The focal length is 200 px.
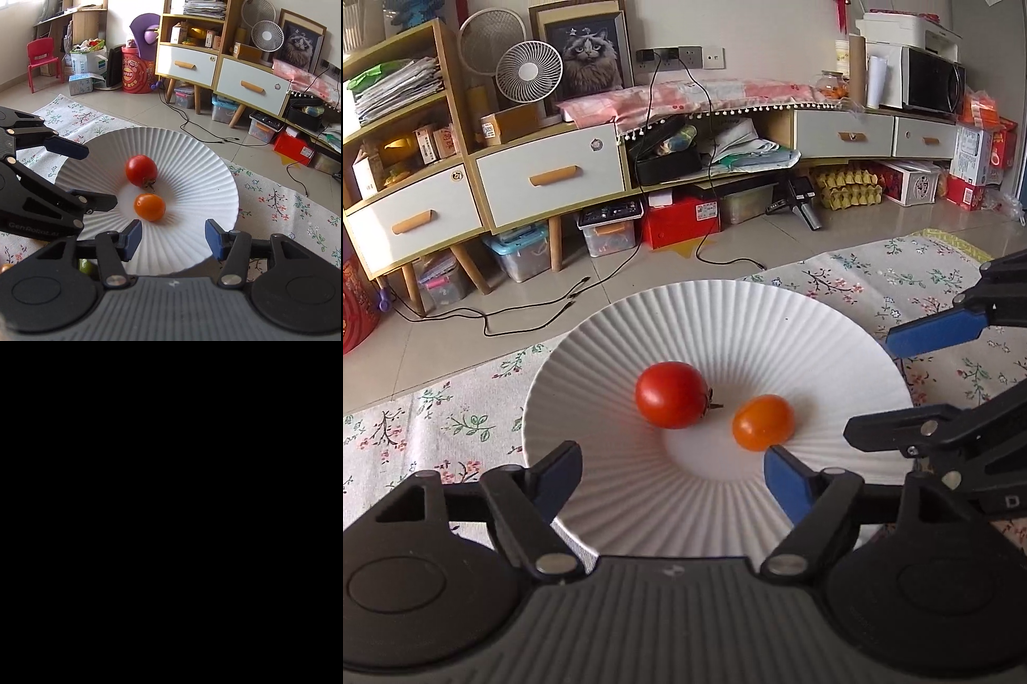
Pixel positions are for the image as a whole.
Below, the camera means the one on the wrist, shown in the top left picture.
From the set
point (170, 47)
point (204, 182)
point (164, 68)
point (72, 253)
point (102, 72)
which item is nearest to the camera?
point (72, 253)

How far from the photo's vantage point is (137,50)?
3.630 ft

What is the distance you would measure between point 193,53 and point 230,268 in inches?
42.89

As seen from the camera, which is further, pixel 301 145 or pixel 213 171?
pixel 301 145

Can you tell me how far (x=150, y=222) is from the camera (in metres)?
0.21

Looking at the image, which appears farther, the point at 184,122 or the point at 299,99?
the point at 184,122

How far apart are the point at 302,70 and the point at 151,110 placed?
0.90 m

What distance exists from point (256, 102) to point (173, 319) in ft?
3.41

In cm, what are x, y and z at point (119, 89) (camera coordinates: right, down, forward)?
(-38.3, -62.0, 136.1)

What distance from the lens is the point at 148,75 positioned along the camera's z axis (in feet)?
4.10

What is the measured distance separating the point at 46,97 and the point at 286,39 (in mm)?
1734

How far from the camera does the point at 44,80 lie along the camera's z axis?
1.63 metres

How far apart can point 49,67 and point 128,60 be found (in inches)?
48.79

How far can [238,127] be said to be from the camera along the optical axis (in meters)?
1.09

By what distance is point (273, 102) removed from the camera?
0.84 metres

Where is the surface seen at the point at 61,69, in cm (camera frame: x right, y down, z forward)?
(-105.2, -98.7, 148.8)

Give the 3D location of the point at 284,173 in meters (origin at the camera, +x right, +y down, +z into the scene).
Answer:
(0.556, 0.009, 0.845)

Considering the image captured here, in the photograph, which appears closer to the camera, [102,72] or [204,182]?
[204,182]

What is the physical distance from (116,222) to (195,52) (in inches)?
39.46

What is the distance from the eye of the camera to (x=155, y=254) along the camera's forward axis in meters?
0.17

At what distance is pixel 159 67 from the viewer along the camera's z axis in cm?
107.2

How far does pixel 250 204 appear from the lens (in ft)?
0.81

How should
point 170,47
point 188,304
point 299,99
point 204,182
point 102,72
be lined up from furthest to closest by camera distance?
point 102,72
point 170,47
point 299,99
point 204,182
point 188,304
